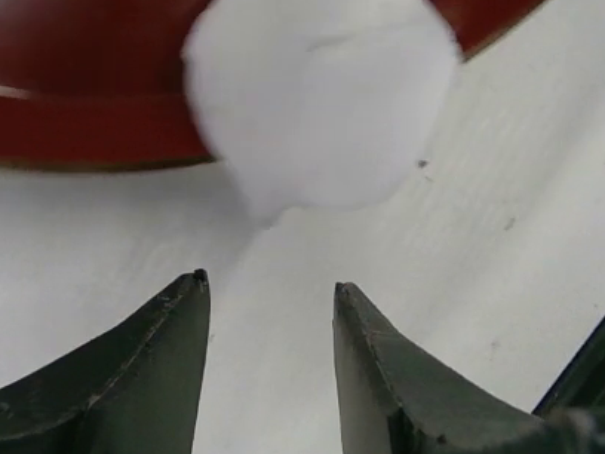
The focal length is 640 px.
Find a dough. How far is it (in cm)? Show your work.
Location: (322, 49)
Edge pixels: (211, 147), (432, 6)
Span in pixels = √((432 - 211)² + (147 - 6)²) = 262 px
Real span ≈ 5.8 cm
Depth = focal length × real span / span in pixels = 640 × 5.8 / 262 = 14.2 cm
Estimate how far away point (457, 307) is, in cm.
21.9
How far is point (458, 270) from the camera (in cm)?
21.3
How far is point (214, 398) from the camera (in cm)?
20.6
